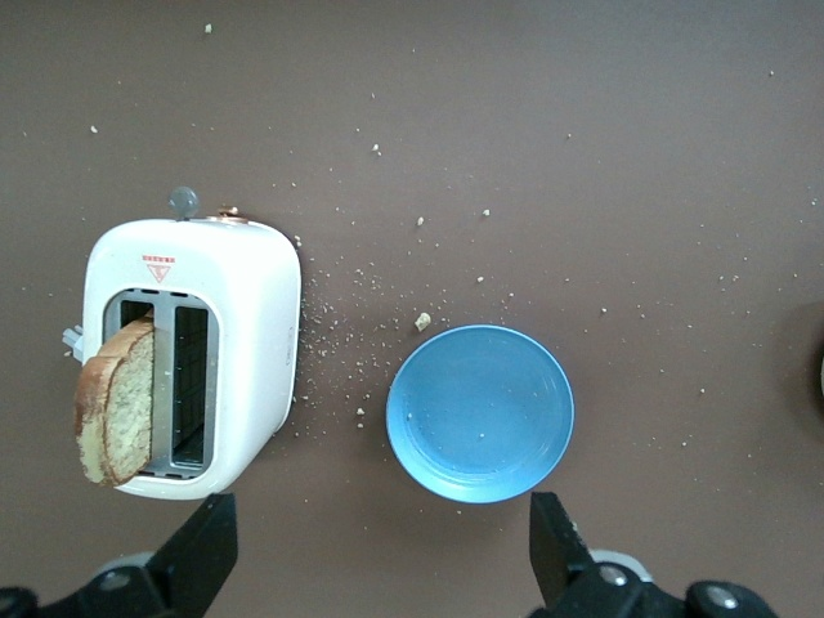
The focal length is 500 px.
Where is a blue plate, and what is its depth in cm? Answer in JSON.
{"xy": [479, 408], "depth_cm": 54.3}
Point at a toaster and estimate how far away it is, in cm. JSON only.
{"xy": [215, 280], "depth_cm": 36.4}
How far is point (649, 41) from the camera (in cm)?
48.4
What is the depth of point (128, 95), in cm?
49.7
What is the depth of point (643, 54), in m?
0.486
